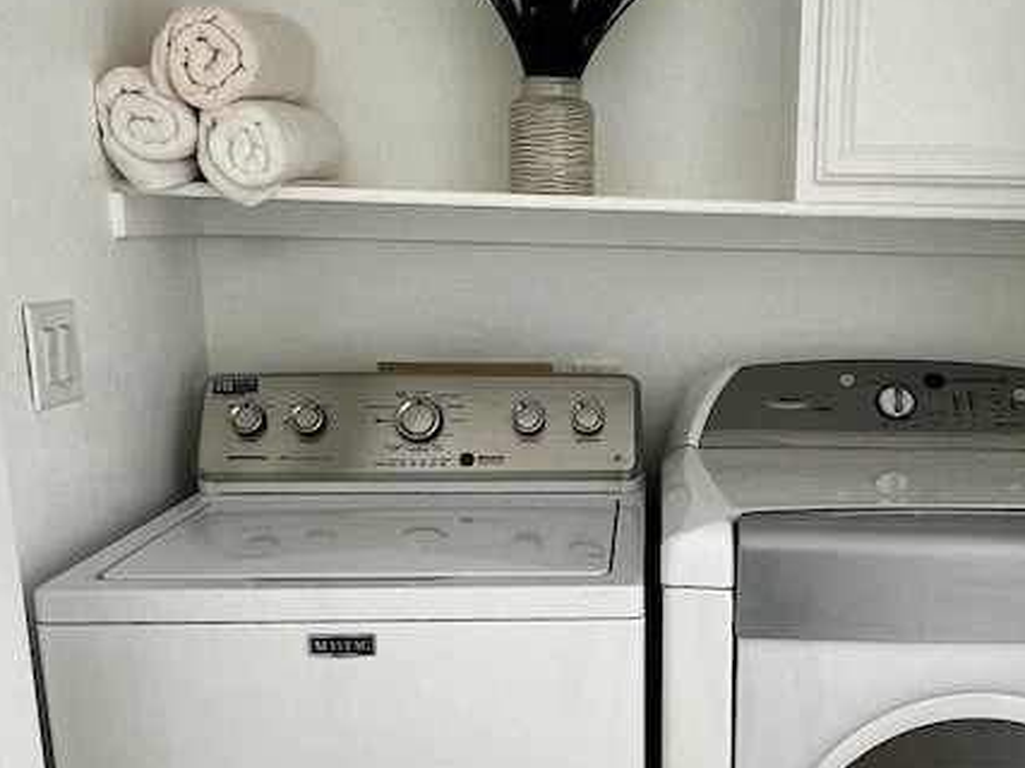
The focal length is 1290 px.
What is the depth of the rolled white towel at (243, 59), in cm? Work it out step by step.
Edges: (149, 59), (316, 60)
Real size ≈ 21.1 cm
Size in pixels = √((316 − 149)² + (60 − 59)²) = 167 px
Distance from the camera = focal length × real size / size in pixels = 1290 × 21.1 / 167 = 163.0 cm
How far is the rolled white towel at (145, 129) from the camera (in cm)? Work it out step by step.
Edges: (145, 68), (145, 192)
Real size ≈ 15.8 cm
Size in pixels = 192 − 68 = 124 px
Distance from the camera = focal length × real size / size in pixels = 1290 × 15.8 / 124 = 164.4 cm
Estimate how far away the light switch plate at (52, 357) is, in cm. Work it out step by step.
Edges: (47, 301), (59, 408)
Real size ≈ 12.8 cm
Size in pixels = √((59 − 47)² + (408 − 301)²) = 108 px
Distance from the camera = focal length × real size / size in pixels = 1290 × 12.8 / 108 = 152.9 cm
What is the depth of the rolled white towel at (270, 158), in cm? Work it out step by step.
Edges: (196, 152), (343, 152)
Real size ≈ 18.6 cm
Size in pixels = 343 − 196 = 147 px
Distance from the camera = focal length × real size / size in pixels = 1290 × 18.6 / 147 = 163.2 cm
